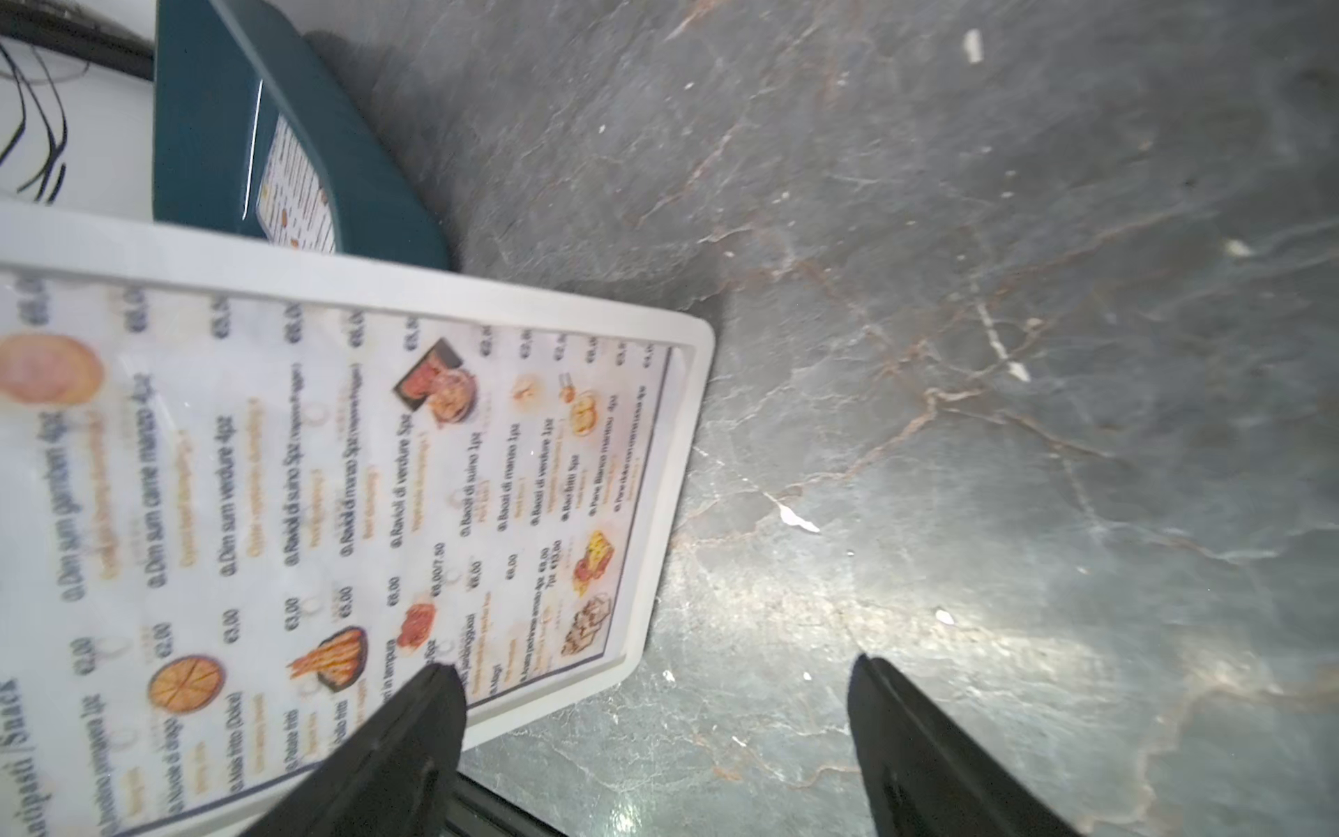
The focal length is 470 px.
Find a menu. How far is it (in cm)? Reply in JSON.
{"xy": [314, 498], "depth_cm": 12.2}
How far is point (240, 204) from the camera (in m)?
0.458
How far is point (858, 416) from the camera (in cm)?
16.6
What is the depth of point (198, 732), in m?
0.124
